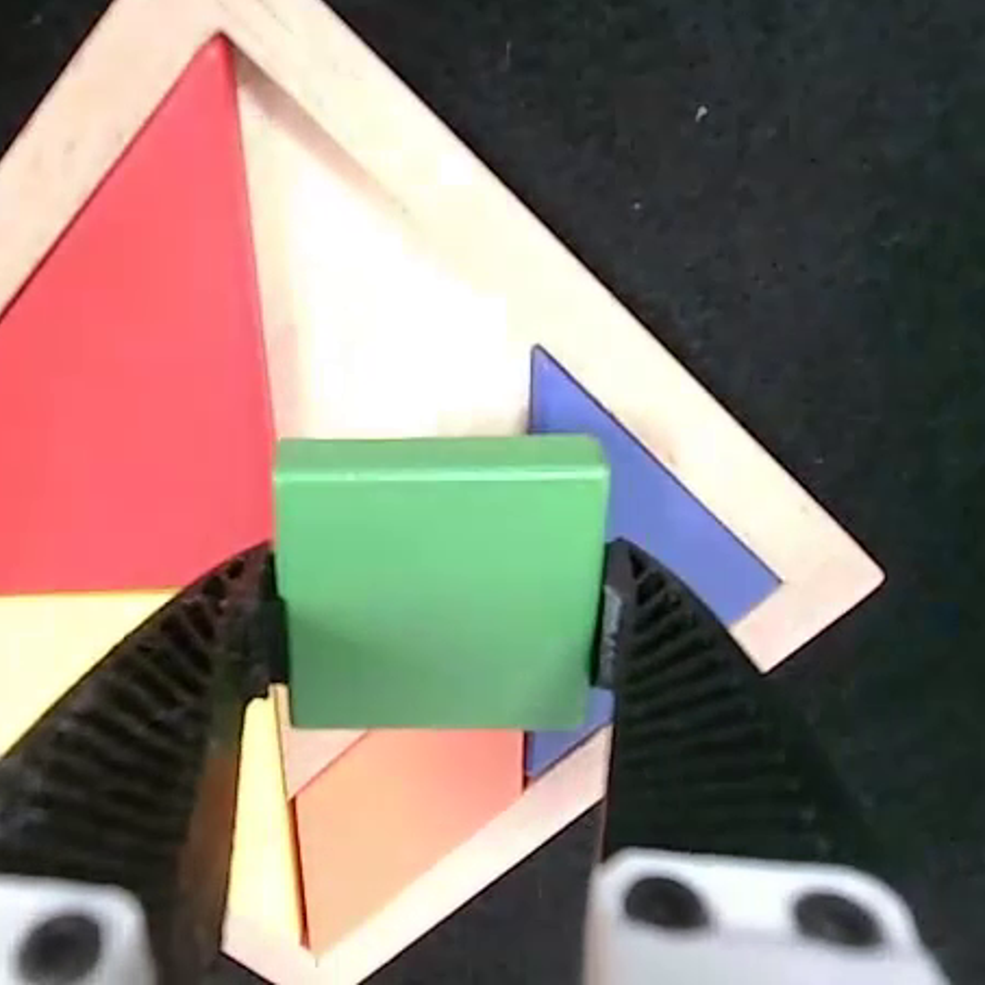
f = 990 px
the green square, width
(A) 20.0 centimetres (B) 11.6 centimetres (C) 3.9 centimetres (D) 6.7 centimetres
Answer:
(C)
In three-dimensional space, how far apart are the large red triangle at pixel column 94, row 453 and the green square at pixel column 438, row 559?
(A) 2.4 centimetres (B) 5.2 centimetres
Answer:
(B)
Depth of the large red triangle from the viewer?
(A) 13.7 centimetres (B) 21.2 centimetres
Answer:
(A)
